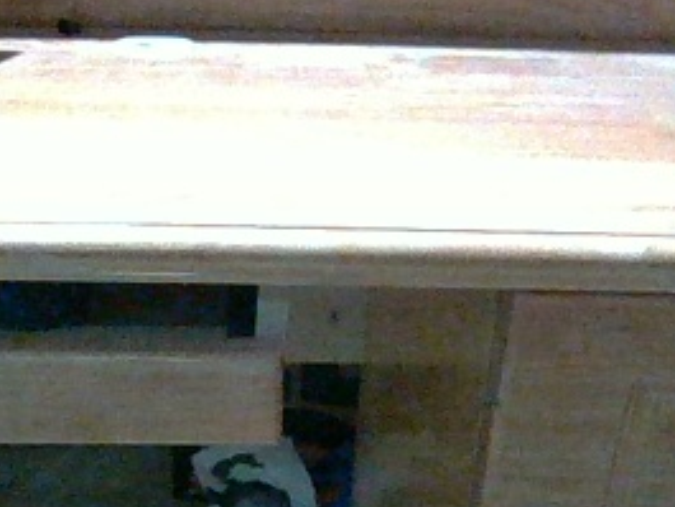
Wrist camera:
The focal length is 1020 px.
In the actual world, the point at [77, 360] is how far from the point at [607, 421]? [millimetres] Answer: roughly 241 mm
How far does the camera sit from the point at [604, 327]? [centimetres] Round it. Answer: roughly 45 cm
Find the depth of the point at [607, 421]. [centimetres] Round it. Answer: roughly 47 cm
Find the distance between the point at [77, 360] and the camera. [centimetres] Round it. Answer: roughly 40 cm
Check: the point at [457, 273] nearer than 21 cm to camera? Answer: no
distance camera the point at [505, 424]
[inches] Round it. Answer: roughly 18 in
